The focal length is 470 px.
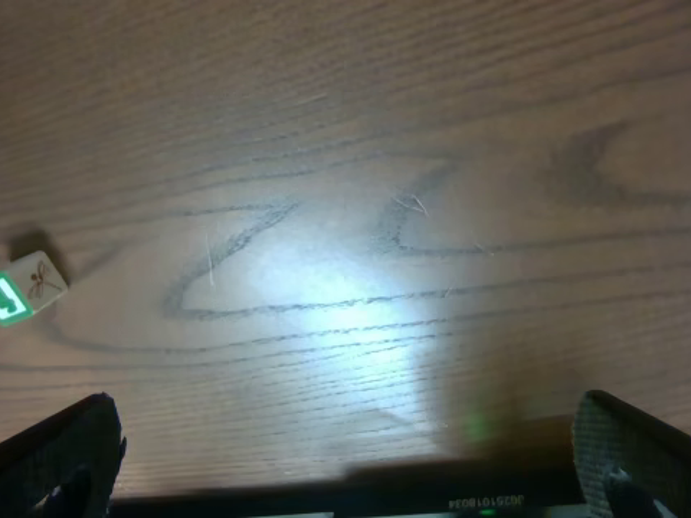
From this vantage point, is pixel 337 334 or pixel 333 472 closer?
pixel 337 334

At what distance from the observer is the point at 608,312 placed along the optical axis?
0.814 feet

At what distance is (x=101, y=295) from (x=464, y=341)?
0.732 ft

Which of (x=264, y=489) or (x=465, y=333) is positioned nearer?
(x=465, y=333)

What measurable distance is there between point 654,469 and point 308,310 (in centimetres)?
21.2

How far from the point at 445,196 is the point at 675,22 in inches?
4.59

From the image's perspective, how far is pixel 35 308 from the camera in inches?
10.54

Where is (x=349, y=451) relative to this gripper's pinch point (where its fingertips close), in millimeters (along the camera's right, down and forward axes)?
(4, 95, 219)

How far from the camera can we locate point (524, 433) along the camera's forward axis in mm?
288

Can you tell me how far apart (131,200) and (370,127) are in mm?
140

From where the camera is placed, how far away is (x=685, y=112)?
8.06 inches

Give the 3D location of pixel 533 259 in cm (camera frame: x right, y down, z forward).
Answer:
(9.7, 0.0, 24.2)

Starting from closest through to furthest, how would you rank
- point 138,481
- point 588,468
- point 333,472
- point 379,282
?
point 588,468 → point 379,282 → point 333,472 → point 138,481

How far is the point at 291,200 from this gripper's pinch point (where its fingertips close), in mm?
167

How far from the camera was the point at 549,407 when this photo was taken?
0.278 metres

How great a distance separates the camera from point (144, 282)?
28.1 centimetres

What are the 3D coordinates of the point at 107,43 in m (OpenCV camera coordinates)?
(-0.117, -0.106, 0.226)

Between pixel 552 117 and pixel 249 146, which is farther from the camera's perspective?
pixel 249 146

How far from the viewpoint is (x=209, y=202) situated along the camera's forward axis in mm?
253

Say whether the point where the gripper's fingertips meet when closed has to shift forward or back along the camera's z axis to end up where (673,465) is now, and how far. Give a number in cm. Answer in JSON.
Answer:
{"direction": "back", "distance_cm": 2.7}

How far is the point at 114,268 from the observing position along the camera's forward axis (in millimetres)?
280

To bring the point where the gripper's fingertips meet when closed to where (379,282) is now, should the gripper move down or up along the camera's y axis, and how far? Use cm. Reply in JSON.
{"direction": "up", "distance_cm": 2.1}

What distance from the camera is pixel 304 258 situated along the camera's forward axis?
259mm

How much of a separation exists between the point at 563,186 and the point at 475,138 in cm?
4.9

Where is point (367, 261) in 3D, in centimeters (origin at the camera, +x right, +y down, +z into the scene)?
(1.2, 0.1, 25.5)

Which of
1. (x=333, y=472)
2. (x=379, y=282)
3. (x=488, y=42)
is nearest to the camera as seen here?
(x=488, y=42)

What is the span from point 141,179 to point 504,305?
0.210 meters
